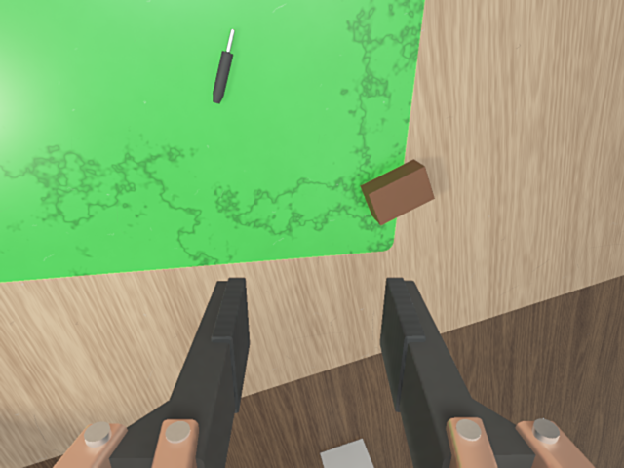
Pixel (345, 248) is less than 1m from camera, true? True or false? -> True.
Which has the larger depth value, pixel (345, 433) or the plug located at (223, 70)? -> Pixel (345, 433).
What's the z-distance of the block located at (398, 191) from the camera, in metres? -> 0.428m.
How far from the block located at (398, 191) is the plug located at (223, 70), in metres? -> 0.194m.
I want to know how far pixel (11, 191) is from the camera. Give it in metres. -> 0.371m.
